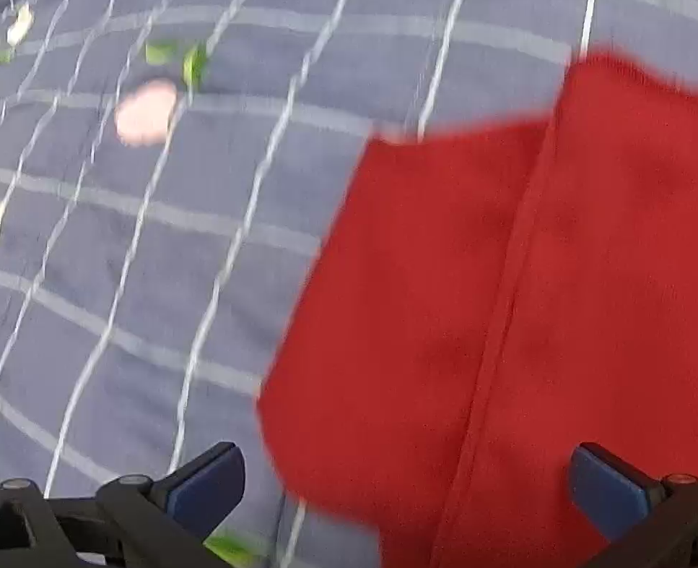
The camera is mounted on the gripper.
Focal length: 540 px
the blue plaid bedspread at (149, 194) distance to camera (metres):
0.282
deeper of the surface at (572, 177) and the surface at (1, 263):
surface at (1, 263)
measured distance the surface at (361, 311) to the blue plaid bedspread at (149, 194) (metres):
0.154
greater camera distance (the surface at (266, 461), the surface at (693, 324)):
surface at (266, 461)
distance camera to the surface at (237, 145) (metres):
0.273
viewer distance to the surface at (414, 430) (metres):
0.181
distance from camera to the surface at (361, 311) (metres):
0.200
